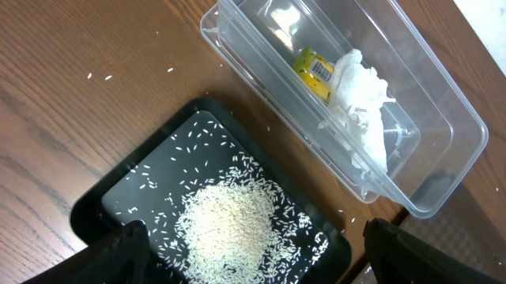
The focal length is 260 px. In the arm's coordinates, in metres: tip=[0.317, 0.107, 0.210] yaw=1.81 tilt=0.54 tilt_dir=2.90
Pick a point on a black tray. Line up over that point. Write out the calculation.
Black tray: pixel (96, 220)
Going straight down, the gripper lands at: (203, 173)
Error right in the picture ~ -0.113 m
Error up in the picture ~ -0.049 m
Picture right, in the arm's axes = (cos(yaw), sin(yaw)) = (cos(1.81), sin(1.81)) = (-0.237, 0.972)
Picture up, in the arm's axes = (-sin(yaw), cos(yaw)) = (-0.972, -0.237)
Move = error right * picture right + error up * picture up = -0.113 * (-0.237, 0.972) + (-0.049) * (-0.972, -0.237) = (0.074, -0.098) m
New position = tip + move = (0.317, 0.107) + (0.074, -0.098) = (0.391, 0.009) m
Length of the move = sqrt(0.074**2 + (-0.098)**2) = 0.123 m
Lined up to begin with (within 0.02 m)? 0.123 >= 0.02, so no
